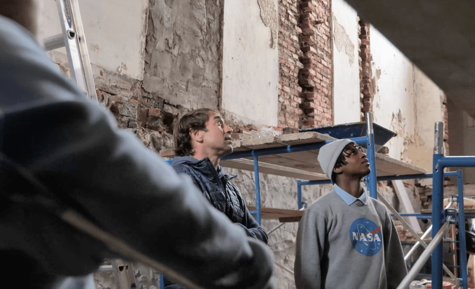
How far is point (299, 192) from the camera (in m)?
4.973
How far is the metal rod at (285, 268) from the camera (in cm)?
426.0
